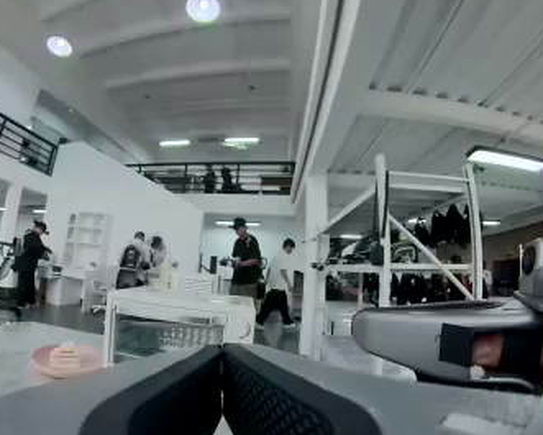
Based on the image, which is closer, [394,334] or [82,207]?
[394,334]

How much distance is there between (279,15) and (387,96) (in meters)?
4.319

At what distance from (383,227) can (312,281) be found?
2111mm

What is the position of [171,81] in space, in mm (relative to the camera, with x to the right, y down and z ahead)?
(-2659, -3848, 6008)

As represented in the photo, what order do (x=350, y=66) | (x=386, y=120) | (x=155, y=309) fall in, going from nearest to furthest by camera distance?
(x=155, y=309)
(x=350, y=66)
(x=386, y=120)

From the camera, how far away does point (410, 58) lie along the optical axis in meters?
1.700

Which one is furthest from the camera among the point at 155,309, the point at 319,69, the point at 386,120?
the point at 386,120

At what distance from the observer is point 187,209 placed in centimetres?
438.0

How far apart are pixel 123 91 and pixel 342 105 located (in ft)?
23.141

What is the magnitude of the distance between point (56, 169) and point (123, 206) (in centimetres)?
233.7

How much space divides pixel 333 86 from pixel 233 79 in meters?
5.402

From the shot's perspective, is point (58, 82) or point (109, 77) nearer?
point (58, 82)

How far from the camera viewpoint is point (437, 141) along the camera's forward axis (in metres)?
2.904

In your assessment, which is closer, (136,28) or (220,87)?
(136,28)

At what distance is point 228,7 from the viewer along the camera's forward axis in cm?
433.4

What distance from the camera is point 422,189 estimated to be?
133.0cm

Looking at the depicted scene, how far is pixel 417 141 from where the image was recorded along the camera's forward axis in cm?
294.0

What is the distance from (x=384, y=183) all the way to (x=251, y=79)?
6.198m

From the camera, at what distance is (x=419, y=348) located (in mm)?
117

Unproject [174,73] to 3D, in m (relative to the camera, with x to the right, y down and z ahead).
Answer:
(-2.470, -3.941, 5.770)

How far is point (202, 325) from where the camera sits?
0.620 metres

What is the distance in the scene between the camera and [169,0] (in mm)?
3940

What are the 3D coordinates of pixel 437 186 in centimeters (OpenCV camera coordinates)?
(93.4, -17.2, 130.9)
